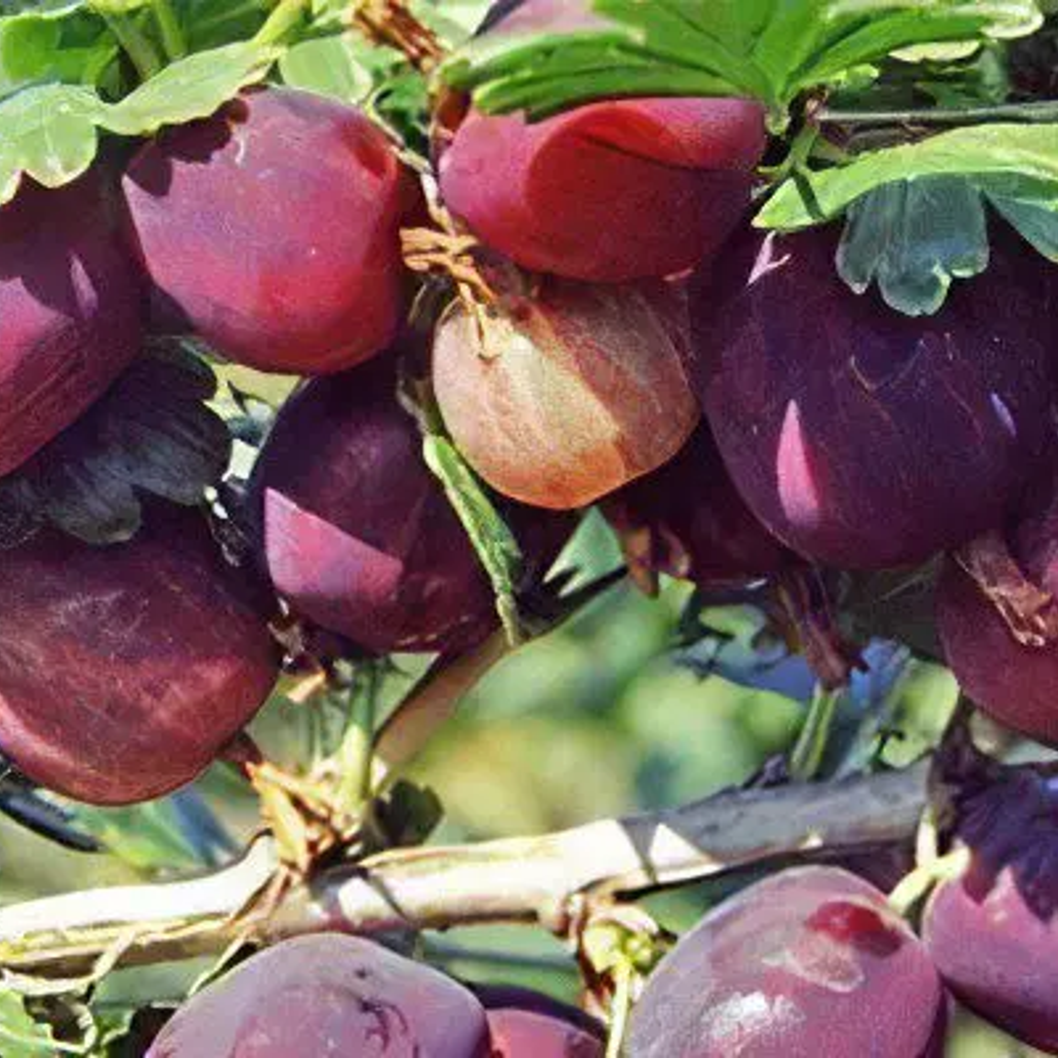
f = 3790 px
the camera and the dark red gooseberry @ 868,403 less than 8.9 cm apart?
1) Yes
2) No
2)
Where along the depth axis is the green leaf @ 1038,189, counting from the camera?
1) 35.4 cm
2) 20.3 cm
2)
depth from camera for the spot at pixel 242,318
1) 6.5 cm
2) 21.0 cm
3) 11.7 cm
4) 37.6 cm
2)
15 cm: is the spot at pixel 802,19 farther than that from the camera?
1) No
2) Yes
2)
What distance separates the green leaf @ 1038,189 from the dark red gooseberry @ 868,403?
1.5 cm.
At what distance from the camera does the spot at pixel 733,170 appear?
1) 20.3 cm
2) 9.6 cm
1)
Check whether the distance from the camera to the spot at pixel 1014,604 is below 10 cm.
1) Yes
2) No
2)
